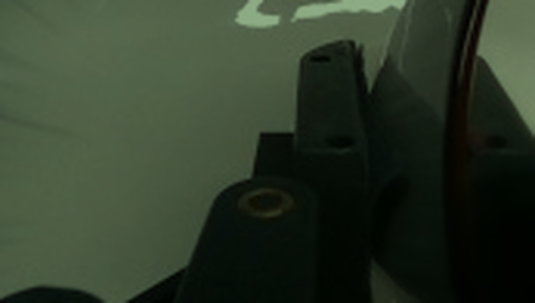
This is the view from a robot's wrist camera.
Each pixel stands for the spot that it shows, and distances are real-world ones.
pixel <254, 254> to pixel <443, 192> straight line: 1.0 inches
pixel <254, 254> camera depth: 2.8 inches
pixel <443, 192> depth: 3.1 inches
